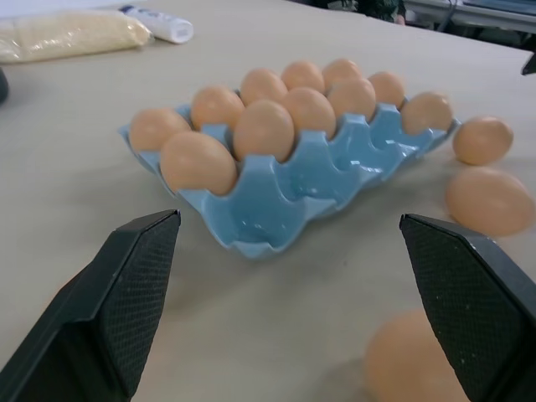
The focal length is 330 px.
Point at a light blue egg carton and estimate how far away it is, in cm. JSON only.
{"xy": [276, 197], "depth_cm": 18.3}
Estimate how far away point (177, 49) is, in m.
0.453
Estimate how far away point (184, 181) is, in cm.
17.3
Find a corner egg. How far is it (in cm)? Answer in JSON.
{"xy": [196, 162], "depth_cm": 17.4}
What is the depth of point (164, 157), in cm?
17.7
